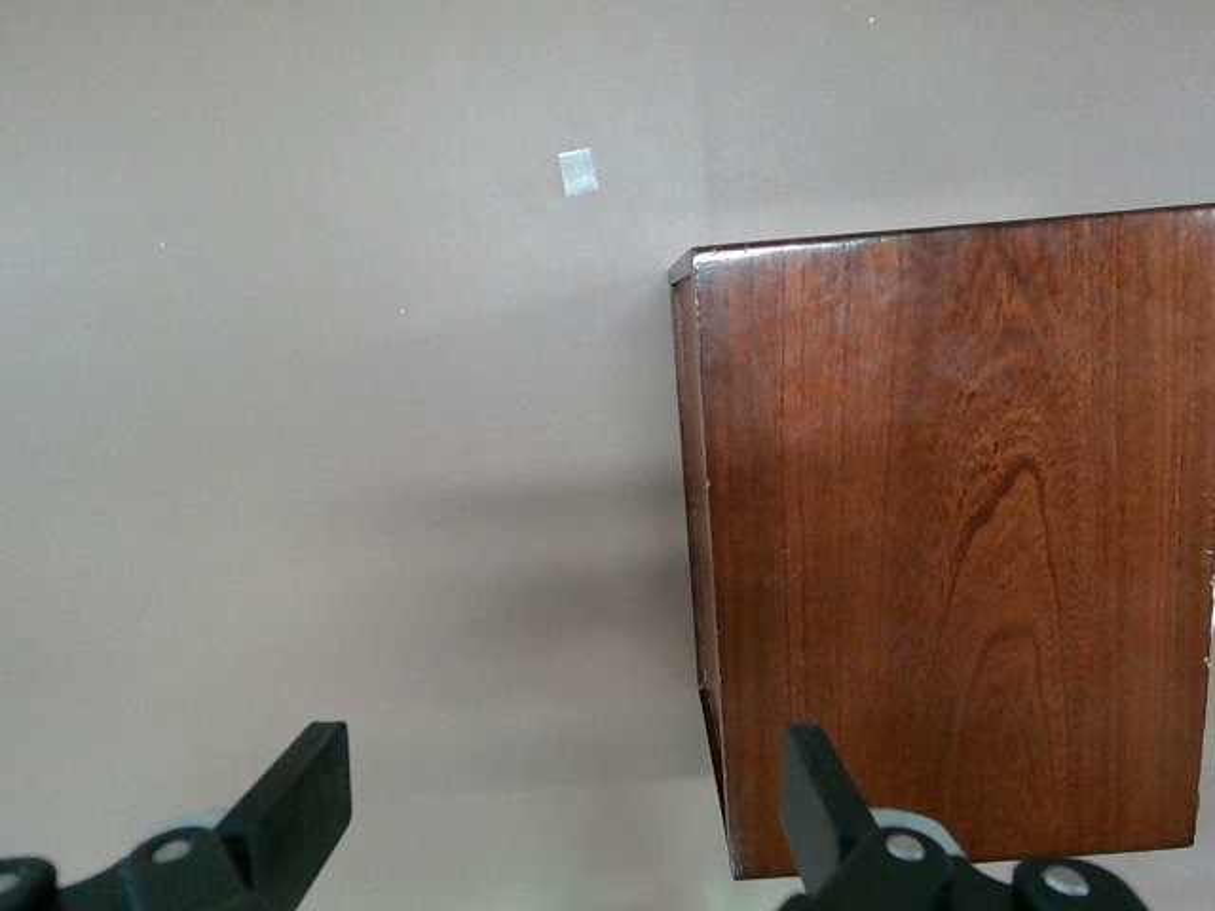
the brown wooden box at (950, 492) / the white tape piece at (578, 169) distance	34cm
